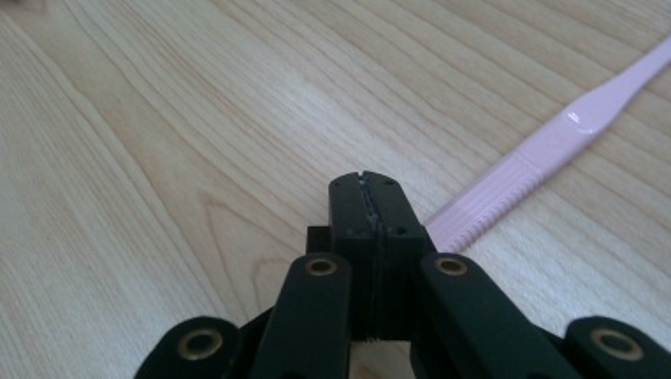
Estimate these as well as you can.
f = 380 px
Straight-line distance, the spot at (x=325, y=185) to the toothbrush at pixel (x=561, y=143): seven centimetres.
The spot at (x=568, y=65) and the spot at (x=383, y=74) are six centimetres apart.
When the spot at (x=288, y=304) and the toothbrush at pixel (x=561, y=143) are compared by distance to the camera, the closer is the spot at (x=288, y=304).
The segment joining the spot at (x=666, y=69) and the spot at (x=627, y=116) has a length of two centimetres.
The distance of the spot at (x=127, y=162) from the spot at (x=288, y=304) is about eleven centimetres.
